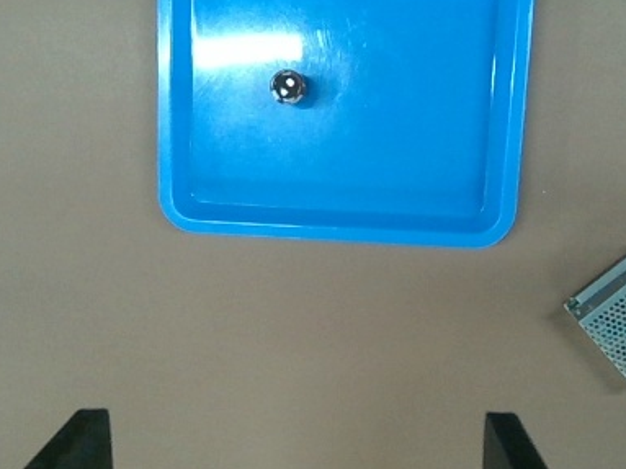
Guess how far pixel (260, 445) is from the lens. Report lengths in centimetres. Pixel (260, 445) sits about 67.7 cm away.
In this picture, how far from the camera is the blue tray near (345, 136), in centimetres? It's about 60.0 cm away.
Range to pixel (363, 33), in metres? Roughly 0.578 m.
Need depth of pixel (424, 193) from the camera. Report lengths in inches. Close to 23.8 in.
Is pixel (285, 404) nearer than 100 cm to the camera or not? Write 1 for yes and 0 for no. 1
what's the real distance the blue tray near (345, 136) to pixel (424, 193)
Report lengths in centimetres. Looks like 9.3 cm.
